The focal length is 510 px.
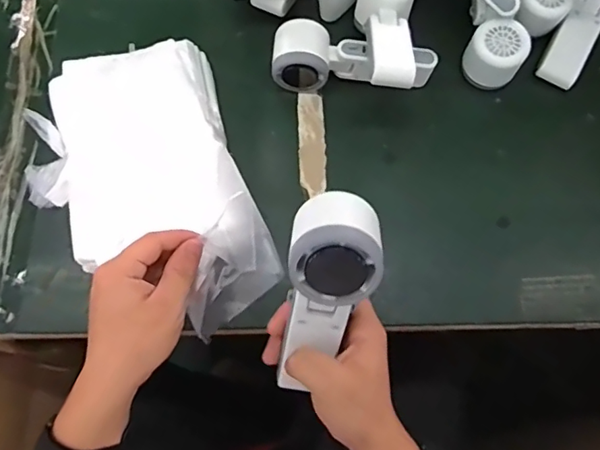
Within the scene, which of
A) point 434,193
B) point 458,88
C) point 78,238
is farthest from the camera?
point 458,88

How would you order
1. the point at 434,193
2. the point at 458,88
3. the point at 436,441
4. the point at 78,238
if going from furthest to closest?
1. the point at 436,441
2. the point at 458,88
3. the point at 434,193
4. the point at 78,238

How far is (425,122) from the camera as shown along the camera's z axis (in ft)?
1.823

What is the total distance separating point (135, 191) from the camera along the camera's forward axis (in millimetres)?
486

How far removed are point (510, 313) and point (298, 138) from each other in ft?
0.897

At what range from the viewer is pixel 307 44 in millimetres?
526

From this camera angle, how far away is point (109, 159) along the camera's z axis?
49.2 cm

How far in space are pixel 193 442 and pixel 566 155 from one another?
0.569m

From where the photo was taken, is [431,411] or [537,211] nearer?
[537,211]

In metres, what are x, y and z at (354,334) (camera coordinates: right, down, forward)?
(0.039, 0.078, 0.368)

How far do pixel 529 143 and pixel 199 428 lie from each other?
1.772 ft

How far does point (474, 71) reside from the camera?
0.543m

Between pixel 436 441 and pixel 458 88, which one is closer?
pixel 458 88

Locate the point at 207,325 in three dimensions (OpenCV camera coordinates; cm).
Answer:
(-7.4, 8.0, 40.9)

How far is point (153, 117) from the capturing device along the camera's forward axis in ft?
1.653

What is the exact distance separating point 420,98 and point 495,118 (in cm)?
8.5

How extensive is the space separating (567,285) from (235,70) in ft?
1.363

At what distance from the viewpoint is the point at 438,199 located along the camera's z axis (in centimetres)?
51.7

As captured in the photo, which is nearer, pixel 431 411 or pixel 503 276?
pixel 503 276

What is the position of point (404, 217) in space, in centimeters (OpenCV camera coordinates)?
(10.2, -0.8, 50.5)

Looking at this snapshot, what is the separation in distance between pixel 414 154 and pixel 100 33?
1.248 feet

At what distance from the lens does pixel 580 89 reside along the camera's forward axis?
55.2 cm

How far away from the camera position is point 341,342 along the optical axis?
371 millimetres
